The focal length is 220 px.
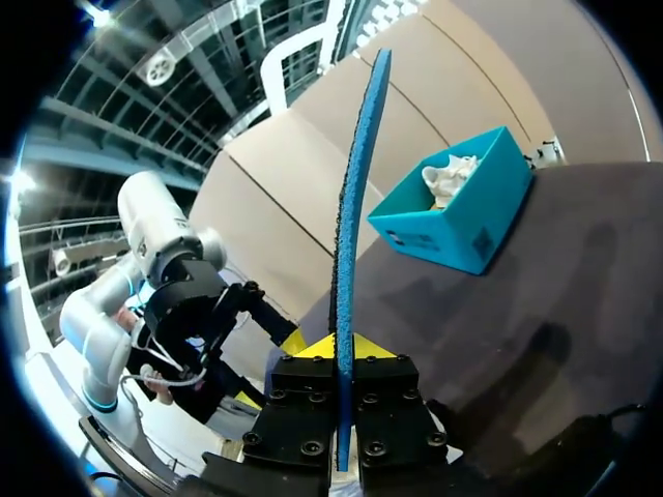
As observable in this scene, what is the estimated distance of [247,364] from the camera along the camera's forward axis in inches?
71.57

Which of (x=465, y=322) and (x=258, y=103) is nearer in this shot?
(x=465, y=322)

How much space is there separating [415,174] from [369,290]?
39.8 centimetres

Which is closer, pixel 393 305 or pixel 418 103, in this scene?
pixel 393 305

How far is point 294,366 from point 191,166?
7072 millimetres

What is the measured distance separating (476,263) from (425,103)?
5.908 ft

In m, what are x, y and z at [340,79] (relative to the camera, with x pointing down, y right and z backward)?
(-1.525, -0.048, -1.443)

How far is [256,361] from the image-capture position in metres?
1.847

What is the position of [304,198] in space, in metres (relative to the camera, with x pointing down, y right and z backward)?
(-0.416, -0.307, -1.549)

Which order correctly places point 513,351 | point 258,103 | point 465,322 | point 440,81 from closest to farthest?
point 513,351, point 465,322, point 440,81, point 258,103

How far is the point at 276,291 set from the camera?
1822 mm

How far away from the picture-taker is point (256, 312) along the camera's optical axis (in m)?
0.202

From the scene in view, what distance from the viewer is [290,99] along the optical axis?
15.467 feet

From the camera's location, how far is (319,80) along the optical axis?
1.452m

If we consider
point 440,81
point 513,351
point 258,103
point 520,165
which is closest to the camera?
point 513,351

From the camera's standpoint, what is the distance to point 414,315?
0.394 meters

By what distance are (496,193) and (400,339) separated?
323 millimetres

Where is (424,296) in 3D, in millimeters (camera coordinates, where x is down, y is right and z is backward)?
(84, 157, -414)

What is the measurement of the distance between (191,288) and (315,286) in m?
1.581

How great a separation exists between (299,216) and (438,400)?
1454 mm

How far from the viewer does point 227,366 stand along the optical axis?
8.37 inches

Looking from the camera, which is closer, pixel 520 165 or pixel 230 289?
pixel 230 289

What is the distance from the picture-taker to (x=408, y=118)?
1557 millimetres
